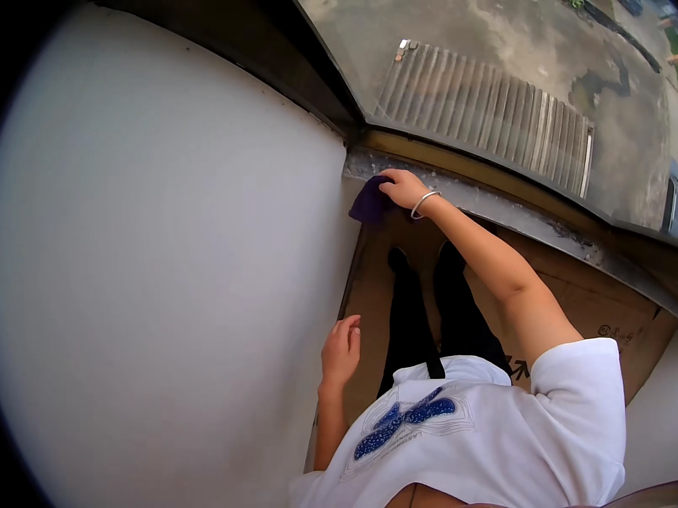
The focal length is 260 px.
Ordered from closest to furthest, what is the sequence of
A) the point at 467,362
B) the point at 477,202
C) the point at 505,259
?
the point at 505,259 → the point at 467,362 → the point at 477,202

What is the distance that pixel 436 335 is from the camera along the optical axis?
2.648ft

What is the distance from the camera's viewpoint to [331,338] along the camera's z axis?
47.4 centimetres

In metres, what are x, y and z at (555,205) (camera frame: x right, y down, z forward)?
(0.507, -0.128, 0.458)

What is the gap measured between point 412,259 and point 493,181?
802 mm

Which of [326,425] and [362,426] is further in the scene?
[326,425]

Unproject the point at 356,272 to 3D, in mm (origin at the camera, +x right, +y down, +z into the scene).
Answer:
(90, 97, 1359)

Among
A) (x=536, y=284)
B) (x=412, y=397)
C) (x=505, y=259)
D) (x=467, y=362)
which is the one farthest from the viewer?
(x=467, y=362)

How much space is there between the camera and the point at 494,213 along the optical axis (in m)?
0.520

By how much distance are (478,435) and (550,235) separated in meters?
0.553

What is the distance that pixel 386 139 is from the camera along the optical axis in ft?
1.733

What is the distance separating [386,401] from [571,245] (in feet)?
1.968

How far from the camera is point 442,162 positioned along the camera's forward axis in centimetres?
52.0

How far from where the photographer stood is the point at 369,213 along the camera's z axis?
506mm

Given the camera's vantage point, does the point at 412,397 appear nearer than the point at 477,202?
Yes

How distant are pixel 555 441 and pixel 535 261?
1309 millimetres

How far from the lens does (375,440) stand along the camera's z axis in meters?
0.262

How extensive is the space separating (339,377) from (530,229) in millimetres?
544

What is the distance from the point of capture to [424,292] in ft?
3.796

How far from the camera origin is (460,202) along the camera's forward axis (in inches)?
21.09

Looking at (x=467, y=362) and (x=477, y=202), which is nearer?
(x=467, y=362)

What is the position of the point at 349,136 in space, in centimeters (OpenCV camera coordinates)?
(1.6, -24.0, 49.7)

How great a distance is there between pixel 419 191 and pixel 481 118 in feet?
15.267
